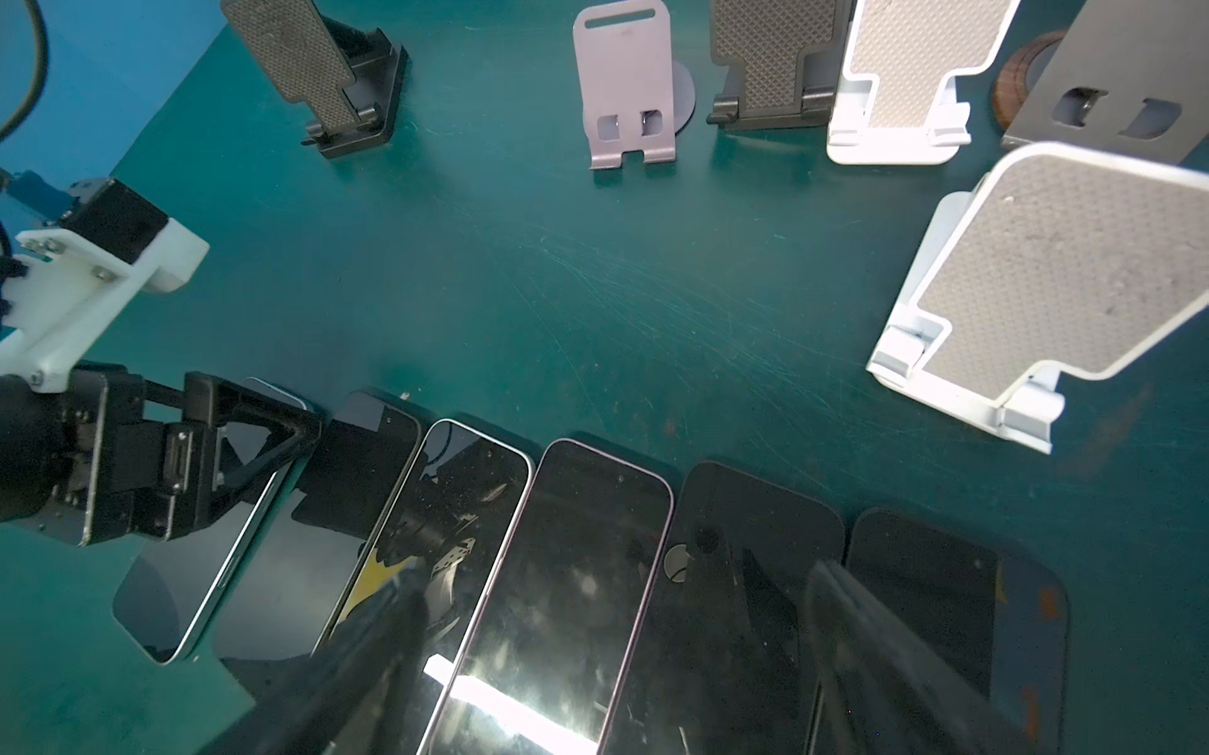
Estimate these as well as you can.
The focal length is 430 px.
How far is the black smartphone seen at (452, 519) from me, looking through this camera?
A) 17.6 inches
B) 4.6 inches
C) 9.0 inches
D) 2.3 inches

C

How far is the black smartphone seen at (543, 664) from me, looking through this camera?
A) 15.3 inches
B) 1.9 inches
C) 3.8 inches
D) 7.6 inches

D

